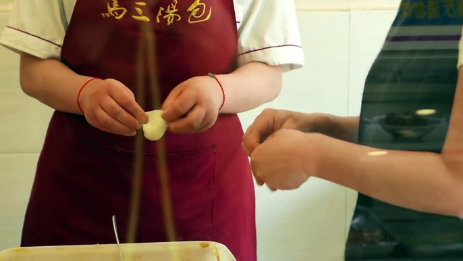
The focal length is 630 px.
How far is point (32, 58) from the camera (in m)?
1.301
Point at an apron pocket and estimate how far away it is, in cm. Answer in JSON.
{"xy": [193, 193], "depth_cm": 132.7}
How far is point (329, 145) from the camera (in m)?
1.046
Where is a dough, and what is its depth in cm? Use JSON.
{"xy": [154, 126], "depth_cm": 121.7}
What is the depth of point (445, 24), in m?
1.017
